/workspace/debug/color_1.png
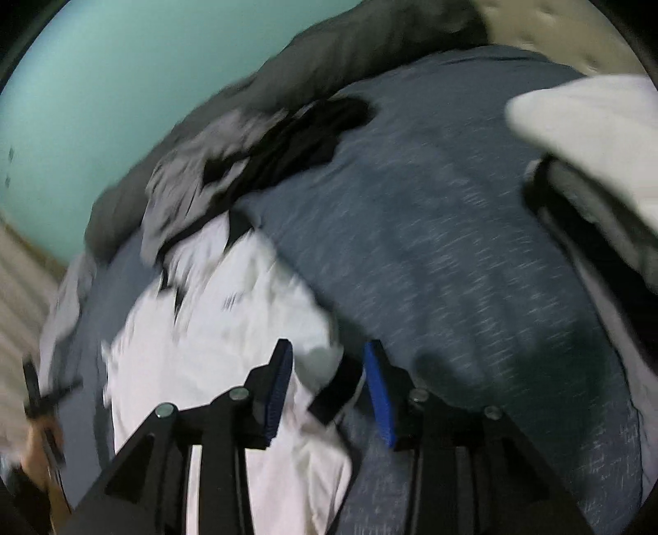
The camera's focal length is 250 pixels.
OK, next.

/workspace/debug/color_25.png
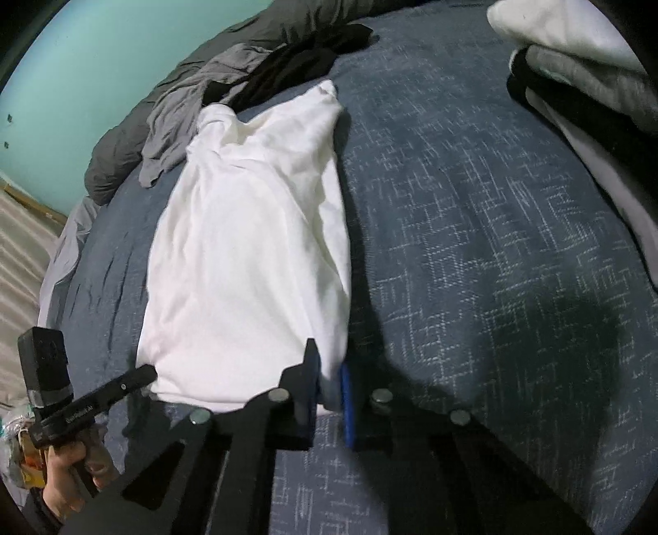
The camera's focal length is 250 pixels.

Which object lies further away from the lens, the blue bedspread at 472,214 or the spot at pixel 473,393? the blue bedspread at 472,214
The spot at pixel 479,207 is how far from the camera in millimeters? 118 mm
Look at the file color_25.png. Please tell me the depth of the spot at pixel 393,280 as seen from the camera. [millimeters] 127 mm
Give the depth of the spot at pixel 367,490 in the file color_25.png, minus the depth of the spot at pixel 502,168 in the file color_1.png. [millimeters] -110 mm
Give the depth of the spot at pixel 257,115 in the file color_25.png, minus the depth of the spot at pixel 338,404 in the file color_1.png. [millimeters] 167 mm
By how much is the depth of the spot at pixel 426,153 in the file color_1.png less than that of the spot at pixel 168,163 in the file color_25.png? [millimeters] 168 mm
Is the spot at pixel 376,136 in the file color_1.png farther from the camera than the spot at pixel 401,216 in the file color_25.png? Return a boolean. true
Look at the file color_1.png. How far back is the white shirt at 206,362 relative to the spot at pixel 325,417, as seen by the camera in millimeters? 94 mm
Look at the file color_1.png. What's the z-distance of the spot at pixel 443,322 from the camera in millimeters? 162 mm
